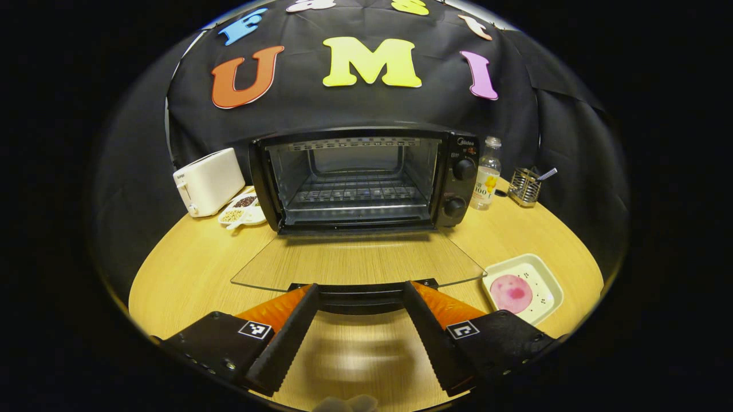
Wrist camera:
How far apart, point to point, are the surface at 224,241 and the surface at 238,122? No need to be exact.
around 46 centimetres

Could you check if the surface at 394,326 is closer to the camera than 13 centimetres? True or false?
false

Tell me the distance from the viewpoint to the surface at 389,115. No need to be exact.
around 50 centimetres

